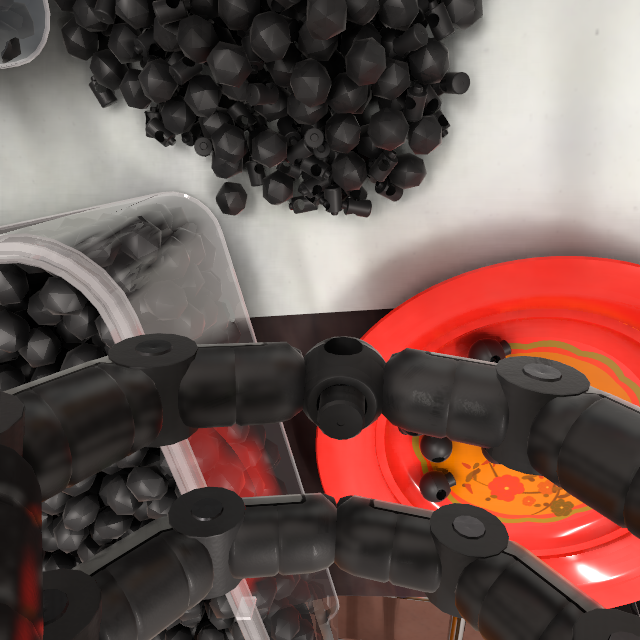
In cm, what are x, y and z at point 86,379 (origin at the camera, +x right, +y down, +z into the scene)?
(-3.8, 1.0, 8.9)

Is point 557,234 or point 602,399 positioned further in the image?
point 557,234

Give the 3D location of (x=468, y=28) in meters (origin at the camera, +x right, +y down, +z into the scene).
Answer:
(0.064, -0.126, 0.241)

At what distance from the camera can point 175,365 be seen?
0.320 feet

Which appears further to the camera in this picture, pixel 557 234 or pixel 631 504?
pixel 557 234

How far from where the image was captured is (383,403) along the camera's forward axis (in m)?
0.105

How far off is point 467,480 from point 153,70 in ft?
0.943

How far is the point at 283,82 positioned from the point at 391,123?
4.9cm

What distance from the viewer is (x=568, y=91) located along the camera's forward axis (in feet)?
0.806

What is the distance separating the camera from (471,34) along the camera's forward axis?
0.792 ft

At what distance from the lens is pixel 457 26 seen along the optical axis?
23.1 centimetres

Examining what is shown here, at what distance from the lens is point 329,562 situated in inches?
4.63

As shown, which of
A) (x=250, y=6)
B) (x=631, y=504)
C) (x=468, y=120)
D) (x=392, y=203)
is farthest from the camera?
(x=392, y=203)

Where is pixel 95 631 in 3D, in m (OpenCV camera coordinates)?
(-0.037, 0.051, 0.091)

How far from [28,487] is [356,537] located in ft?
0.221

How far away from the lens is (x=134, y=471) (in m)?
0.272

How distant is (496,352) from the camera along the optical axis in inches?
11.45

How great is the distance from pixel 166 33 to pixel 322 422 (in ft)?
0.650

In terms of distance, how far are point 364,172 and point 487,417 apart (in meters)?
0.180

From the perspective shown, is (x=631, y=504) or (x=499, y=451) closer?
(x=631, y=504)

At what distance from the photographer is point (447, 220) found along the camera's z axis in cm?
27.9

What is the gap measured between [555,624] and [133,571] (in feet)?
0.243

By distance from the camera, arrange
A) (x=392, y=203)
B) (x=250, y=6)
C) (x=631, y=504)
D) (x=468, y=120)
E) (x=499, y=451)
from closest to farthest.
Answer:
(x=631, y=504) → (x=499, y=451) → (x=250, y=6) → (x=468, y=120) → (x=392, y=203)
